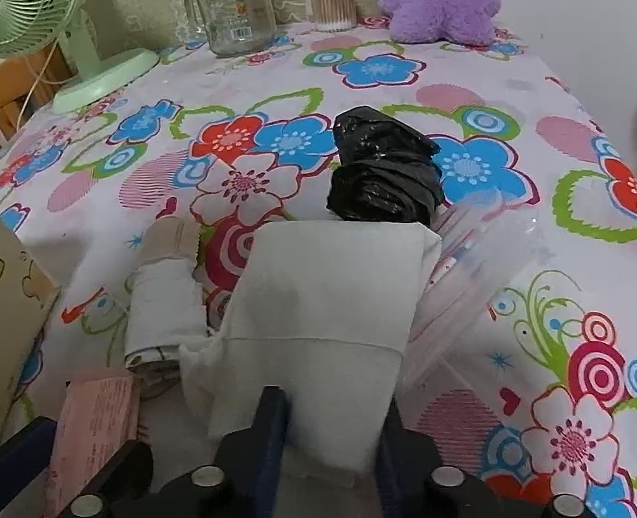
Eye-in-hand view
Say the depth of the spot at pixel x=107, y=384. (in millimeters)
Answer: 140 millimeters.
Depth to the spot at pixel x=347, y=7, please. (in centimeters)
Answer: 43.6 centimeters.
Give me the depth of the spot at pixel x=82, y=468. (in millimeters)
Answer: 114 millimeters.
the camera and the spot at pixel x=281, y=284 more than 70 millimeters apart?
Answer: Yes.
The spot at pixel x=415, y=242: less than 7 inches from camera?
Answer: Yes.
